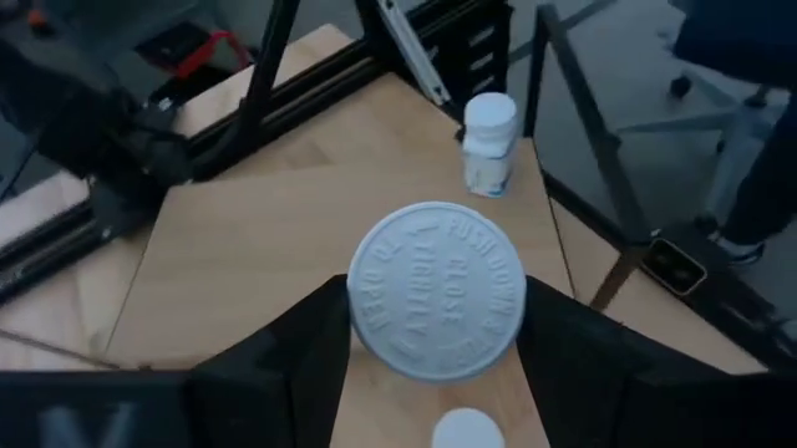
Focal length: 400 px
Operator: Does the white-capped bottle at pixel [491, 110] have a width above 8 centimetres?
Robot: no
Operator: If the white cap at pixel [466, 429] had to go to where the white-capped bottle at pixel [491, 110] is, what would the move be in the camera's left/right, up/down and forward/back directions?
Robot: right by 2.8 centimetres, up by 21.8 centimetres and forward by 5.6 centimetres
